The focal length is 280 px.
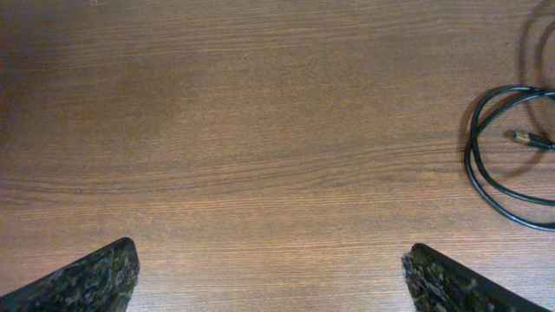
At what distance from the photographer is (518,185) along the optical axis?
0.943 ft

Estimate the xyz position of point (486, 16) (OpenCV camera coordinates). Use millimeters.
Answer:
(240, -162, 321)

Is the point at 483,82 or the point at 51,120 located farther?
the point at 51,120

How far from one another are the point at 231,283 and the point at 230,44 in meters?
0.274

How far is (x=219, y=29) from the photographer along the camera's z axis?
0.346 m

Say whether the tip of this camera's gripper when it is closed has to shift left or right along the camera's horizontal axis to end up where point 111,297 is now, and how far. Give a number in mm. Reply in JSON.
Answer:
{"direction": "left", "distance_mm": 47}

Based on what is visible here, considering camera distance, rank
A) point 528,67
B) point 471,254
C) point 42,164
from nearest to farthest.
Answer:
point 471,254 → point 528,67 → point 42,164

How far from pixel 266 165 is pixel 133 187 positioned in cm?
15.5

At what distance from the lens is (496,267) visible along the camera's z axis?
0.908ft

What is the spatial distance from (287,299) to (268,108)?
0.675 ft

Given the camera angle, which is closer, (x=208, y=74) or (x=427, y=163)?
(x=427, y=163)

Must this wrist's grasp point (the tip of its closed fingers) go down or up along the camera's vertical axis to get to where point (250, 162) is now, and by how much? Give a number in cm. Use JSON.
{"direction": "up", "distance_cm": 2.7}

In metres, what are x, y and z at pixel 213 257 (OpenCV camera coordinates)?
(-0.069, 0.108, 0.301)

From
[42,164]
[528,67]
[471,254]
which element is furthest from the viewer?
[42,164]

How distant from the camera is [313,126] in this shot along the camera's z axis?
12.43 inches

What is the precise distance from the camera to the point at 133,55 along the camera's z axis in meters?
0.350

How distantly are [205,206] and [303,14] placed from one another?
25.6cm

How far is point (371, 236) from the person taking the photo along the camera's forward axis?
0.291 meters

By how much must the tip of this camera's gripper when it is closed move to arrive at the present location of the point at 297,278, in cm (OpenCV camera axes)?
(2.1, 9.2, 19.5)

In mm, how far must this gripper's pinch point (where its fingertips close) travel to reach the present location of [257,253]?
215

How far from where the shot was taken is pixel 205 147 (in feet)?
1.057

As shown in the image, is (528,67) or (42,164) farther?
(42,164)

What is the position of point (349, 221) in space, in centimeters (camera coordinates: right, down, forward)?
(7.5, 6.8, 29.6)

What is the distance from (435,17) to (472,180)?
0.192 m

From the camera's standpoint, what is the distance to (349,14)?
33.6 centimetres

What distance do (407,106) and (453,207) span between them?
11.7cm

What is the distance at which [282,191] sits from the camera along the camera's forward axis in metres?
0.307
